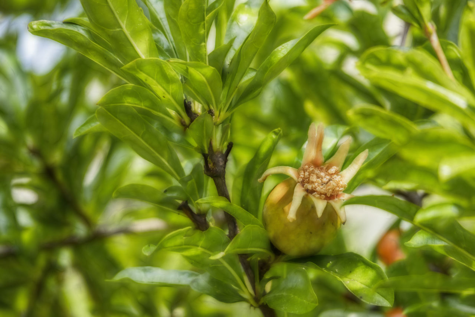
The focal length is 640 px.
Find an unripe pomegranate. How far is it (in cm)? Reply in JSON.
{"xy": [309, 198], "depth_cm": 25.1}
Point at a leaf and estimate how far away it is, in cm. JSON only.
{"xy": [278, 62], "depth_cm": 24.2}
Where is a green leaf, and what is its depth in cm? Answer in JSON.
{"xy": [354, 276], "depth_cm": 24.5}
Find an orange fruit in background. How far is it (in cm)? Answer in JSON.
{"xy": [390, 247], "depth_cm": 41.7}
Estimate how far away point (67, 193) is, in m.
0.454
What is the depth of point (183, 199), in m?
0.266
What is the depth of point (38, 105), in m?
0.442
